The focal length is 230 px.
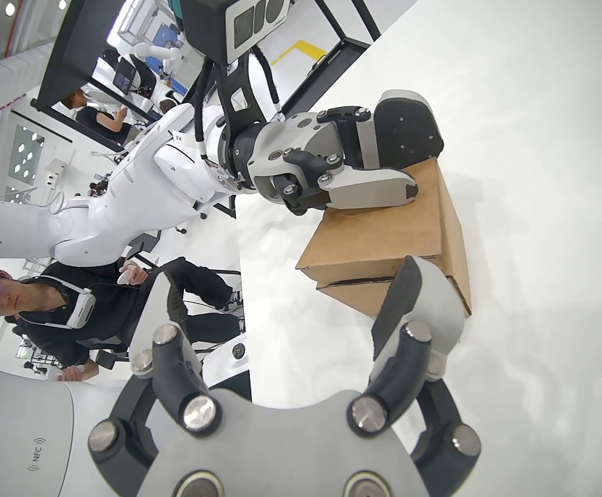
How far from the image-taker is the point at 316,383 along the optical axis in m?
0.228

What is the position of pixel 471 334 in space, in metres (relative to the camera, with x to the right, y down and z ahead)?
(0.132, 0.062, 0.157)

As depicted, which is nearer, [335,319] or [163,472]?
[163,472]

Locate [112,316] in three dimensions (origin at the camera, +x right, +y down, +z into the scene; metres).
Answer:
(-0.699, 0.270, 0.891)

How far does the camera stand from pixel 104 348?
0.901m

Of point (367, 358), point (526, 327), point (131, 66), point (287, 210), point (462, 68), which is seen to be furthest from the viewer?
point (131, 66)

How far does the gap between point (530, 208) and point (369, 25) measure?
0.708 meters

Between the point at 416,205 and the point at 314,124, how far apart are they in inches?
3.71

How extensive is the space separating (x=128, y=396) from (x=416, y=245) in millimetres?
131

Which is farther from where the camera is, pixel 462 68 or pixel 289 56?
pixel 289 56

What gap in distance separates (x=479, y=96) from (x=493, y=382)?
0.858 feet

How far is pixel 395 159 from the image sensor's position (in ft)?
0.485

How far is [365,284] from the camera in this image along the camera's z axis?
13.6 centimetres

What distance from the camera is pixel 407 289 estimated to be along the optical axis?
0.284ft

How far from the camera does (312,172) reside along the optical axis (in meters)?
0.144

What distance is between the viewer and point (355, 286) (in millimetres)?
142

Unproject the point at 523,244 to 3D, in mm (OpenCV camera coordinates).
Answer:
(171, -3, 153)

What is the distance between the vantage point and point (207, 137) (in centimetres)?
21.4

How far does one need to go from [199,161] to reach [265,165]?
0.114 metres

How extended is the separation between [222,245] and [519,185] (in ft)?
5.653

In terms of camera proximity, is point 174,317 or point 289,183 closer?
point 174,317

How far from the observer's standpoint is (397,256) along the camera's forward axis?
4.47 inches

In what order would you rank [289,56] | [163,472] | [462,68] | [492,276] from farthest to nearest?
[289,56], [462,68], [492,276], [163,472]
